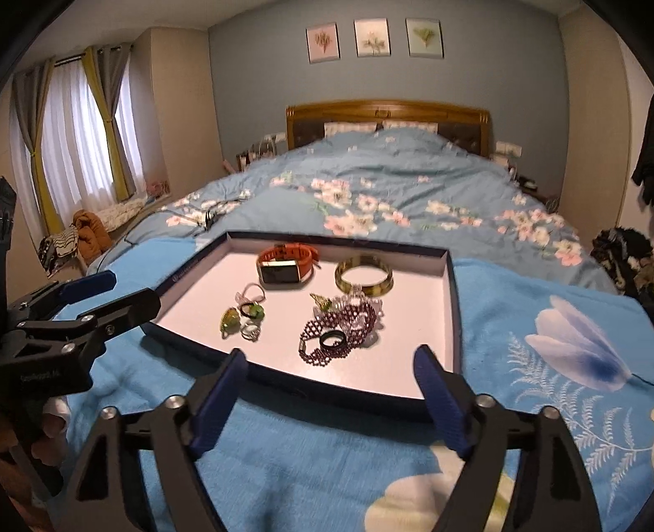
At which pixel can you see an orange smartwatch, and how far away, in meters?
(286,266), 0.265 meters

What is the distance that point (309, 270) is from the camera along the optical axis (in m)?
0.283

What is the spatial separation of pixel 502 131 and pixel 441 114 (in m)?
0.568

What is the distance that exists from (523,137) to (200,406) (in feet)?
8.344

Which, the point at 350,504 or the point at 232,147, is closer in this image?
the point at 350,504

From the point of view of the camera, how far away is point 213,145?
8.126ft

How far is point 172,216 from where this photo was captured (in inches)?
30.62

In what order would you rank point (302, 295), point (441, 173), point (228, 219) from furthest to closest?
point (441, 173)
point (228, 219)
point (302, 295)

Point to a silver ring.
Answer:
(251, 331)

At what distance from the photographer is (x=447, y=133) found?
1703 millimetres

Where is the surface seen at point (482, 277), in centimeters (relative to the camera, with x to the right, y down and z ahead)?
(17.5, 1.0, 24.9)

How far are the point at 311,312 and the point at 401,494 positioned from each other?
17.3 cm

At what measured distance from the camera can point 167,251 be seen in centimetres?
38.2

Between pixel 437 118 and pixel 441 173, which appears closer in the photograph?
pixel 441 173

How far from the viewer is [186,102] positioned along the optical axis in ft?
6.353

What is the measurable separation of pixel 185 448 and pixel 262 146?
8.978 ft

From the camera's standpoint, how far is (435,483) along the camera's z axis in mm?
97

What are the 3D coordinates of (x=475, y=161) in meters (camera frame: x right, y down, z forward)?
(0.853, -0.623, 1.207)

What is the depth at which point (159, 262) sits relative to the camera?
35.1 cm

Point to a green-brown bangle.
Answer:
[363,275]

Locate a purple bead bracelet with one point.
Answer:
(340,328)

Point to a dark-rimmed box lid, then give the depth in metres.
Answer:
[452, 305], 0.200 metres
